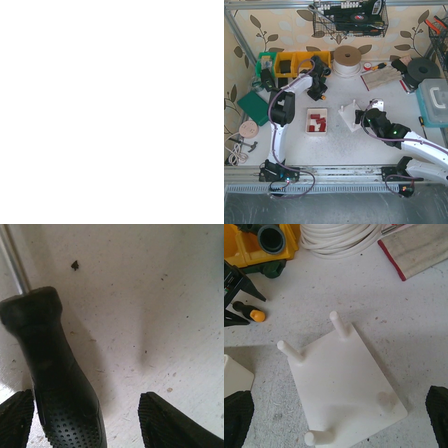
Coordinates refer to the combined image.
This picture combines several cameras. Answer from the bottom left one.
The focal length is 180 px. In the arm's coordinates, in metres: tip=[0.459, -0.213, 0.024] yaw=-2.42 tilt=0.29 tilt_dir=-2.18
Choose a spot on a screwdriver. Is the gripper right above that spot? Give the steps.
Screwdriver: pixel (51, 364)
Where the gripper would land: (88, 402)
Offset right in the image ~ -0.018 m
Offset up in the image ~ 0.031 m
Image right, in the arm's axes = (cos(yaw), sin(yaw)) = (cos(-2.42), sin(-2.42)) = (-0.751, -0.661)
Image up, in the arm's axes = (-sin(yaw), cos(yaw)) = (0.661, -0.751)
Move = offset right * image right + offset up * image up = -0.018 * (-0.751, -0.661) + 0.031 * (0.661, -0.751) = (0.034, -0.011) m
Goal = tip + move = (0.459, -0.213) + (0.034, -0.011) = (0.493, -0.224) m
Length of the move = sqrt(0.034**2 + (-0.011)**2) = 0.036 m
Lined up (within 0.02 m)? 0.036 >= 0.02, so no
